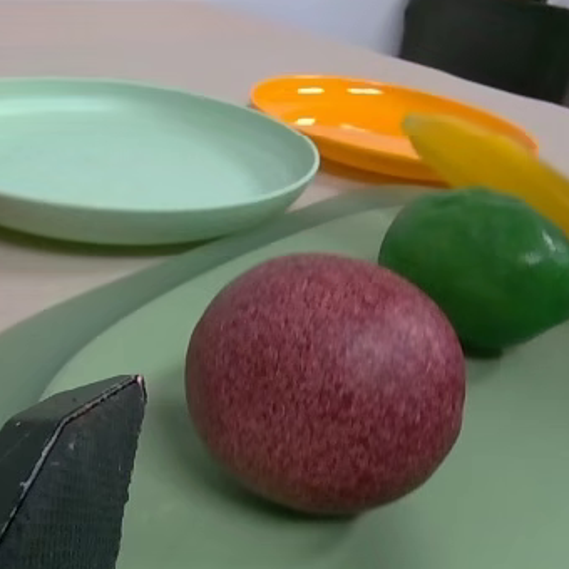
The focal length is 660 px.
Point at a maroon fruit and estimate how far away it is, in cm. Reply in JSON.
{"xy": [323, 365], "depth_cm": 12.5}
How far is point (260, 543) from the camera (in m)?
0.145
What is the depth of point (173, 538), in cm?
14.2
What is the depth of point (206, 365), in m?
0.135
